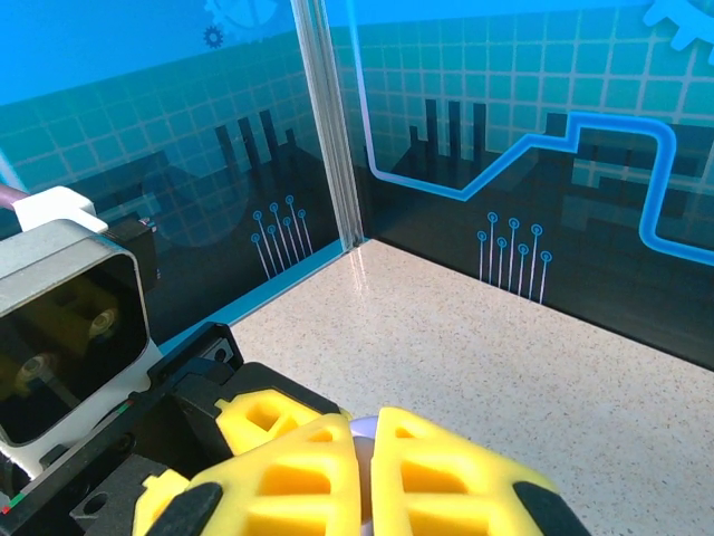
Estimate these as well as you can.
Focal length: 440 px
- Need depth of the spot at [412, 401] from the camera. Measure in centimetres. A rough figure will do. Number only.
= 57
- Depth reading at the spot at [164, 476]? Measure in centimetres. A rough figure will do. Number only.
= 12
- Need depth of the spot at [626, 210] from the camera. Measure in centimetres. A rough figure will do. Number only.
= 53
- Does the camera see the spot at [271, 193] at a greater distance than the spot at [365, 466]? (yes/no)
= yes
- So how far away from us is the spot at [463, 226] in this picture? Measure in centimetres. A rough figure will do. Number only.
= 74
